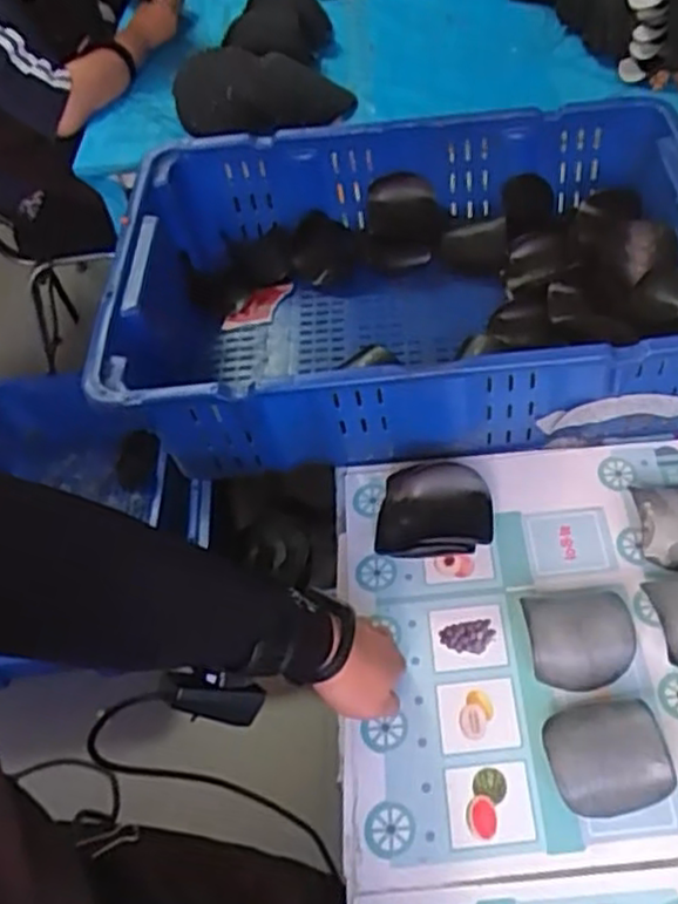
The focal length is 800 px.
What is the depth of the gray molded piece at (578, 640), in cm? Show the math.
Edges: (529, 639), (636, 639)
Real size: about 9.5 cm
Size in the image = 636 - 529 = 107 px
Distance = focal length * real size / size in the image = 800 * 9.5 / 107 = 71.0 cm
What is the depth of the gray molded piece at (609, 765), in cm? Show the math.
Edges: (589, 701), (627, 814)
Real size: about 9.6 cm
Size in the image = sqrt((627 - 589)^2 + (814 - 701)^2) = 119 px
Distance = focal length * real size / size in the image = 800 * 9.6 / 119 = 64.5 cm
